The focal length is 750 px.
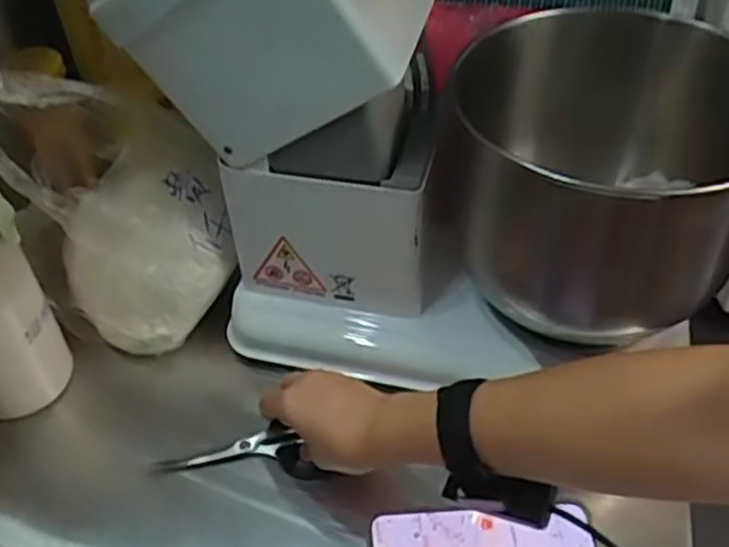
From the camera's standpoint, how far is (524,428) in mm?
421

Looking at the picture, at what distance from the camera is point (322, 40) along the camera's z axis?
483 mm

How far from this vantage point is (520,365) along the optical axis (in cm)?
61.7

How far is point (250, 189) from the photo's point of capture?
1.857 feet

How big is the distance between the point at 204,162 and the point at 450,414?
281mm

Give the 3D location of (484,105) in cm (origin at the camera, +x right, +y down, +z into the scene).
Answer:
(11.2, -15.7, 70.3)

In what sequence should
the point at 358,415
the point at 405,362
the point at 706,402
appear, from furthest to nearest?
1. the point at 405,362
2. the point at 358,415
3. the point at 706,402

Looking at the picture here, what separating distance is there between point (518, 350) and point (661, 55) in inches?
9.56

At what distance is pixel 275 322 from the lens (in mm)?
644

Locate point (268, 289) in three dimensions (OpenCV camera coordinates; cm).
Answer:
(-8.3, 1.4, 64.8)

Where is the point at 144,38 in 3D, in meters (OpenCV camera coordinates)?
(-0.173, -0.185, 0.585)

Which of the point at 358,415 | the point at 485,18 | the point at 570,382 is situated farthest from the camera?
the point at 485,18

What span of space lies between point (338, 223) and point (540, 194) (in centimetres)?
16.8

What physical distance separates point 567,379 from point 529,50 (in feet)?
0.897

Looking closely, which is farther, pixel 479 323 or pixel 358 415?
pixel 479 323

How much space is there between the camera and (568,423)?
0.409 meters

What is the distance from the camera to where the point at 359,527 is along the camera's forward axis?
1.908ft

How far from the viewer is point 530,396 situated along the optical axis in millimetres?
429

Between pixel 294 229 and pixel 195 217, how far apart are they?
3.53 inches

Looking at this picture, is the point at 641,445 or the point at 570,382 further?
the point at 570,382

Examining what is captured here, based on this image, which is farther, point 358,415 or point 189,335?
point 189,335

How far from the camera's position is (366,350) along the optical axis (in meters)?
0.632

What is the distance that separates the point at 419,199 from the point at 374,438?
0.170 m
